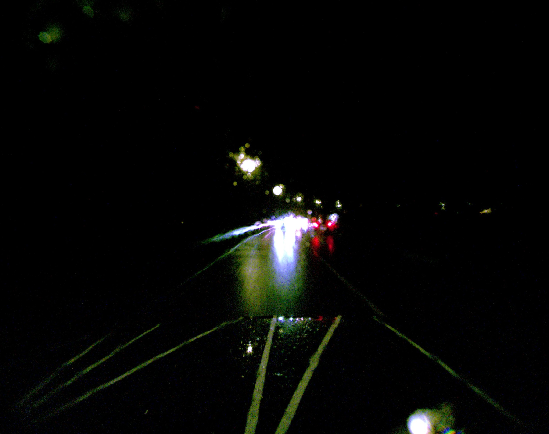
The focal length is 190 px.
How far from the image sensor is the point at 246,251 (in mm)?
9734

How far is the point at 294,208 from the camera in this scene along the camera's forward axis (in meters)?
66.2

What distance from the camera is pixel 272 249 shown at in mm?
10007

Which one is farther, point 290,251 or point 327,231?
point 327,231

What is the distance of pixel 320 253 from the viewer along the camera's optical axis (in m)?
8.60

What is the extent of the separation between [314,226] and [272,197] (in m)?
28.0

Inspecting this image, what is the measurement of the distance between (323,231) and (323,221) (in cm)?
85

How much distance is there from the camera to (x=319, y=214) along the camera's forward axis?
52.4 feet

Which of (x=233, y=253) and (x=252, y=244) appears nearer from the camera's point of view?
(x=233, y=253)

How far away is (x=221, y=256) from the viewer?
820 cm

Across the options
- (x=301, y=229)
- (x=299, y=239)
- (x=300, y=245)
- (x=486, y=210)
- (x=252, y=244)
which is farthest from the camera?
(x=301, y=229)

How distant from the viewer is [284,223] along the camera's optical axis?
2808 cm

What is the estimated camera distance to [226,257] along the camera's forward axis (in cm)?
840

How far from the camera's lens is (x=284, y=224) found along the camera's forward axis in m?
28.0

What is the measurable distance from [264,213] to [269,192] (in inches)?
365

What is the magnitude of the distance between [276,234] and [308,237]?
11.9 feet

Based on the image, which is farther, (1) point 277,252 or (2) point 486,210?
(2) point 486,210

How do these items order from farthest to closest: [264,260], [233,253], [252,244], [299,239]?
[299,239] → [252,244] → [233,253] → [264,260]

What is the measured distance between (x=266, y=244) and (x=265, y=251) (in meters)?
2.56

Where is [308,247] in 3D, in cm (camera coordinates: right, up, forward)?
(178, -151, 1039)

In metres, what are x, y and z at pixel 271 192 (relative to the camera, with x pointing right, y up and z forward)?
(-0.91, 6.10, 43.53)

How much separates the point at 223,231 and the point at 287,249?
1884 centimetres

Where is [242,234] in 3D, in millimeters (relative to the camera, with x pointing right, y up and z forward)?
(-2757, -1258, 16157)
